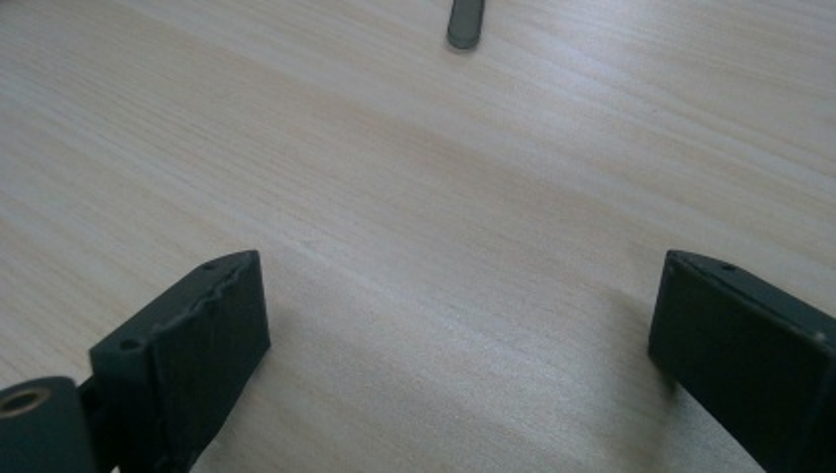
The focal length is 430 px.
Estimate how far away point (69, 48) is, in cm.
14.8
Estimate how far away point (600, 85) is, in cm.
13.8
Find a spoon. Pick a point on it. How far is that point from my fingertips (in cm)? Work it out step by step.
Where the fingertips would meet: pixel (451, 261), depth ≈ 11.2 cm
Spoon: pixel (466, 22), depth ≈ 14.6 cm
Ahead = object depth - fingertip depth = 14.6 - 11.2 = 3.4 cm
Right of the fingertips ≈ 0.8 cm
Down from the fingertips ≈ -8.0 cm
Distance = √(ahead² + right² + down²) = √(3.4² + 0.8² + (-8.0)²) = 8.7 cm
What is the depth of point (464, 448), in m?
0.09
